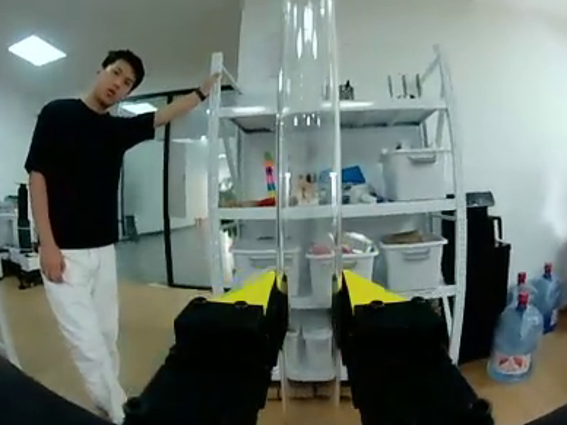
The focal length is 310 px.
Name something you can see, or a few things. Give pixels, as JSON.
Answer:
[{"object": "upright test tube", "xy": [310, 114]}]

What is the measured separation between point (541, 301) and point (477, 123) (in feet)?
4.108

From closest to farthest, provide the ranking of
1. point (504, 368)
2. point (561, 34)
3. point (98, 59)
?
point (504, 368) → point (561, 34) → point (98, 59)

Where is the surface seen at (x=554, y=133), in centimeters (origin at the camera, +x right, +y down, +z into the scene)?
(190.5, -47.4, 150.3)

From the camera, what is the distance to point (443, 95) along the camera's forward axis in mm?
1238

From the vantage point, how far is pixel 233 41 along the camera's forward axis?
8.875 ft

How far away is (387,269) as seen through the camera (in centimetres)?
128.9

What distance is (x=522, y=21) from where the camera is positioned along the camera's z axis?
1476 millimetres

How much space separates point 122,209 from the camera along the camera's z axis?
3555 mm

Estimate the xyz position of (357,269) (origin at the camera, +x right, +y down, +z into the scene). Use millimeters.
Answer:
(290, 235, 1209)

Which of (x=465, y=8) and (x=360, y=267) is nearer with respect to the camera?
(x=360, y=267)

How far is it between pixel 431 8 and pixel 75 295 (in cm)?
260.5

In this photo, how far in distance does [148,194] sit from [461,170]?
3.296m

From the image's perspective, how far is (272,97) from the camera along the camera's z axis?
1.819m

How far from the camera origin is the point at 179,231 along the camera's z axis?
134.70 inches

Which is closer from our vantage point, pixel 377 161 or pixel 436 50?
pixel 436 50

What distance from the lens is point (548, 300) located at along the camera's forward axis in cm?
133.4
